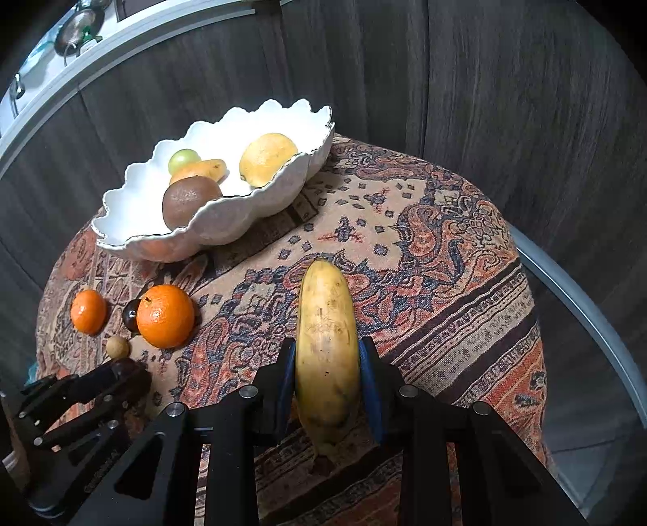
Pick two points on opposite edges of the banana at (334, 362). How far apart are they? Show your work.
Physical size ≈ 2.7 cm
Endpoints: (295, 362), (358, 362)
Size in pixels = 358 - 295 = 63 px
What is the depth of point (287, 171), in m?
0.153
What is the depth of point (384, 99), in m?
0.291
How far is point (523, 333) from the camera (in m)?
0.129
